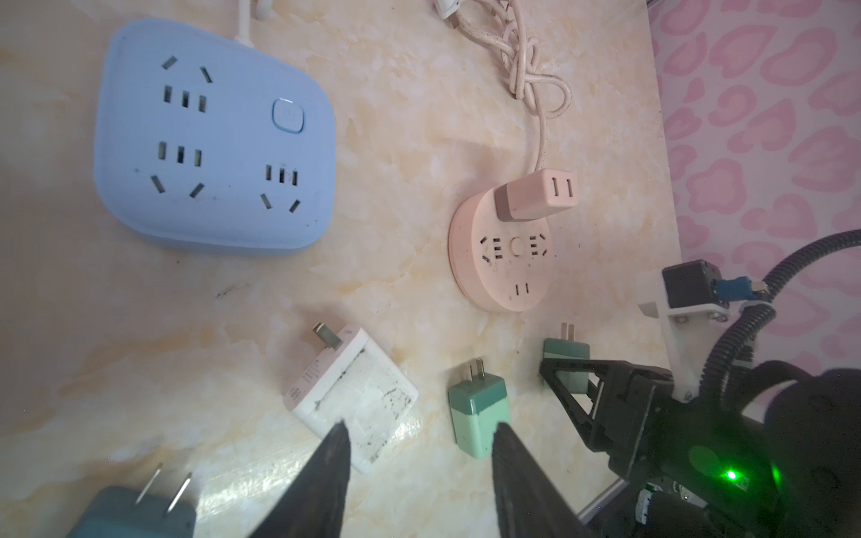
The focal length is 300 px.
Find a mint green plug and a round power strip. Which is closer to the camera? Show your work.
Mint green plug: pixel (476, 396), depth ≈ 21.5 cm
Round power strip: pixel (500, 254), depth ≈ 23.9 cm
Depths: 21.5 < 23.9
Closer: mint green plug
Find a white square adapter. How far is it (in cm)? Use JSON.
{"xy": [351, 387], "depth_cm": 16.3}
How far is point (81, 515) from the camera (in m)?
0.13
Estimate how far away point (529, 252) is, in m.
0.26
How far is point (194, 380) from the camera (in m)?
0.15
